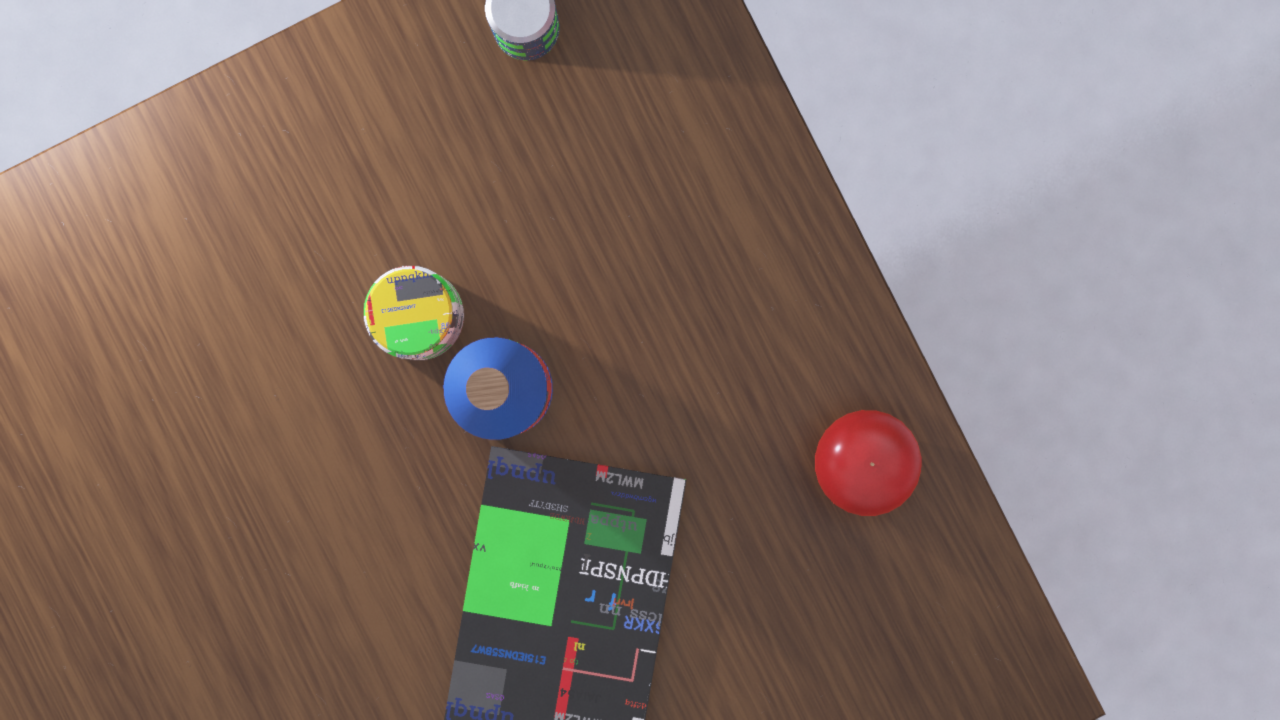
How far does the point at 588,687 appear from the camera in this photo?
2.44 metres

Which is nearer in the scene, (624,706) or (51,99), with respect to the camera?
(624,706)

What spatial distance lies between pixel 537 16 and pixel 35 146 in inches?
43.10

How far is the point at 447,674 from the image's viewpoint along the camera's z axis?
8.083ft

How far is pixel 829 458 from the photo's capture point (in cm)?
240.0

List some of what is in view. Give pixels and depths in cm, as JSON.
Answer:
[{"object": "jar", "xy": [413, 313], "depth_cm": 234.8}, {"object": "bottle", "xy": [497, 388], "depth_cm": 216.5}]

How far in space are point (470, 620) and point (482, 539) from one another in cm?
6.5

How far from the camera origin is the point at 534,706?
244.4 centimetres

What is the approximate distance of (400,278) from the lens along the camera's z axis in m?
2.35

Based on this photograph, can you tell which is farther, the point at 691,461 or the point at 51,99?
the point at 51,99

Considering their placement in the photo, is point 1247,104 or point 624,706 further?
point 1247,104

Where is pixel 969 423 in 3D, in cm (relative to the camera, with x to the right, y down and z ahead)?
(35.1, 6.8, 326.8)

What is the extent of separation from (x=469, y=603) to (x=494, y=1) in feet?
1.58

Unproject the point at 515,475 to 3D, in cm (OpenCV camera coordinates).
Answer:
(-9.9, 9.2, 244.6)

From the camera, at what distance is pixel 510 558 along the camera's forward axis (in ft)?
8.02

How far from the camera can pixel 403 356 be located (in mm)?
2366

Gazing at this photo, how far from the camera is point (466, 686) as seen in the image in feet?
8.02

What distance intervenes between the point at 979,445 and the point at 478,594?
96.3cm
